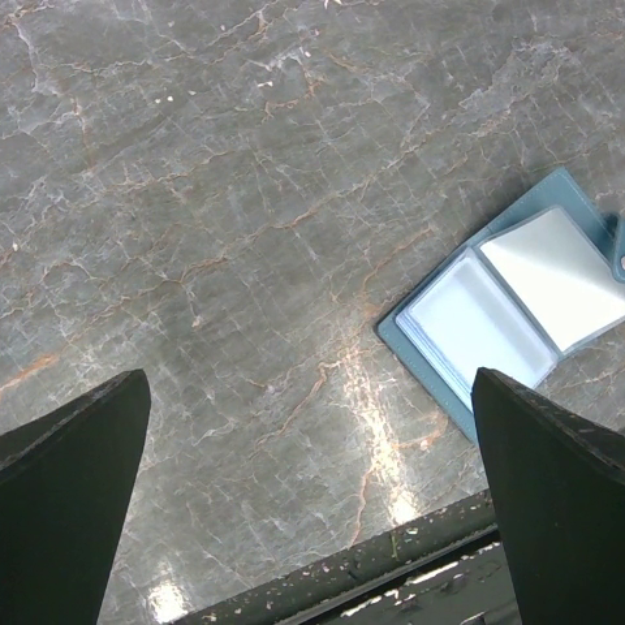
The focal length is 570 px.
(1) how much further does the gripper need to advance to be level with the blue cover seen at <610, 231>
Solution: 7.0 inches or so.
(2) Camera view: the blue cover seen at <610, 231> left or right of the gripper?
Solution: For the blue cover seen at <610, 231>, it's right.
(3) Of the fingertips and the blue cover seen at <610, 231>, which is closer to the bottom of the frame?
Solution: The fingertips are nearer the bottom of the frame than the blue cover seen at <610, 231>.
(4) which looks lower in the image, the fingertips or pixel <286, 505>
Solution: In the image, pixel <286, 505> appears lower than the fingertips.
